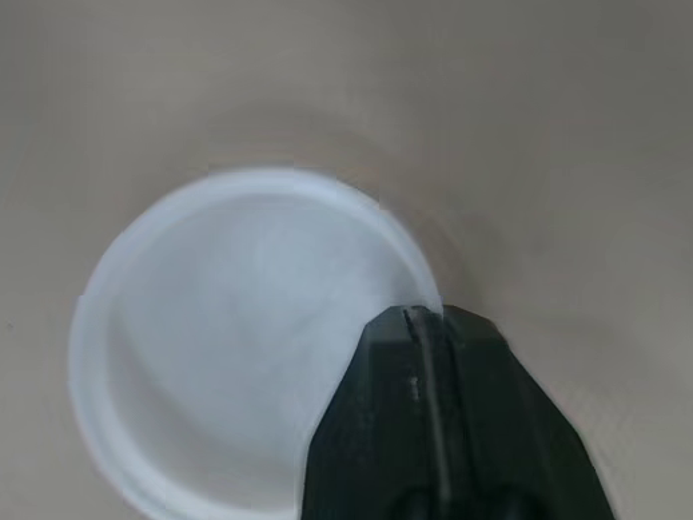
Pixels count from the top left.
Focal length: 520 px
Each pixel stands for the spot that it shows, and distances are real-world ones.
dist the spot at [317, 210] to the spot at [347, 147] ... 2 cm.
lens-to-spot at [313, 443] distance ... 7 cm.
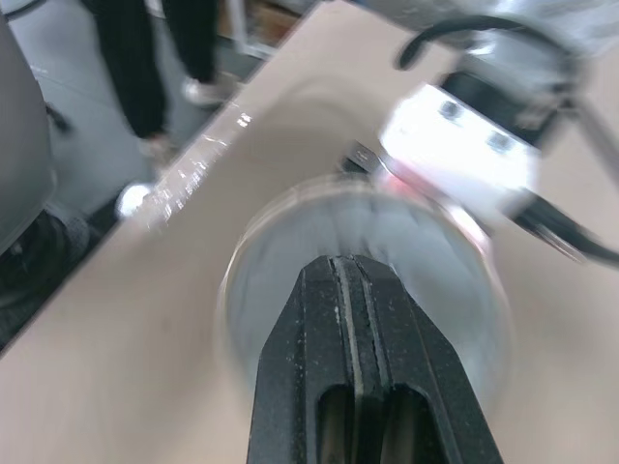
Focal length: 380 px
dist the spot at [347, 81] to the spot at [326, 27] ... 8 cm.
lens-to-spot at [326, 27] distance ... 37 cm.
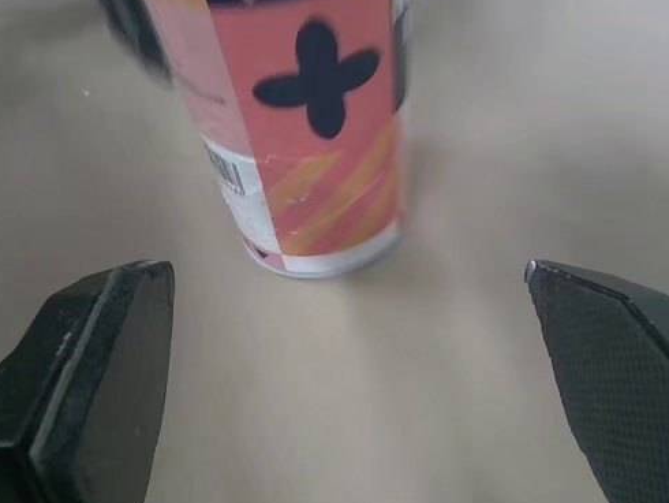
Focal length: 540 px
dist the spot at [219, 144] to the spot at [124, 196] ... 8 cm.
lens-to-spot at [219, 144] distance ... 13 cm.
